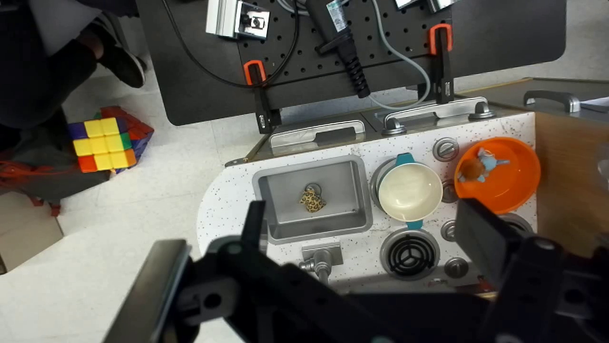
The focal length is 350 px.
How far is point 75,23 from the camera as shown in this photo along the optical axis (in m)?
0.89

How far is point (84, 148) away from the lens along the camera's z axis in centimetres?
132.0

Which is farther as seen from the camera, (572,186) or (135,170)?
(135,170)

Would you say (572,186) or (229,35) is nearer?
(229,35)

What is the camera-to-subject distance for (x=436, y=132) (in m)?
0.73

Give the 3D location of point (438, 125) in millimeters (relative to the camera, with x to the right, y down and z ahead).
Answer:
(294, -102, 763)

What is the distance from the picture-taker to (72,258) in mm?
1692

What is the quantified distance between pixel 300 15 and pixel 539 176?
538 millimetres

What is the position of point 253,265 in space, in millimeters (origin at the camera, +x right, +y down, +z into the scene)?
(-15, 28, 104)

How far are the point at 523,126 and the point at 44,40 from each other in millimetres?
1088

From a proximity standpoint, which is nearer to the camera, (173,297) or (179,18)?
(173,297)

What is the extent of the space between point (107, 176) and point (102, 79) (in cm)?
39.7

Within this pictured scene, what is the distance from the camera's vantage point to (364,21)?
20.08 inches

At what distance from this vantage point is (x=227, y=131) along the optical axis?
56.86 inches

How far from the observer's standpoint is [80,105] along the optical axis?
1448mm

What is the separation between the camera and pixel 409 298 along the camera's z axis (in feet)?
0.31

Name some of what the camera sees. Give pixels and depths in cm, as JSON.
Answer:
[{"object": "orange dish", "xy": [518, 186], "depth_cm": 70.3}, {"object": "black coil", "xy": [411, 256], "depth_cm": 79.8}, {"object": "burner", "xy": [375, 187], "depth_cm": 76.9}, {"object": "knob", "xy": [449, 191], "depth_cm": 74.8}, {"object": "white counter", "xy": [225, 204], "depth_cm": 85.7}, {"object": "sink", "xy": [340, 190], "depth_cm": 87.0}]

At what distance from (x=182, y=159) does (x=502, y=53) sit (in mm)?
1279
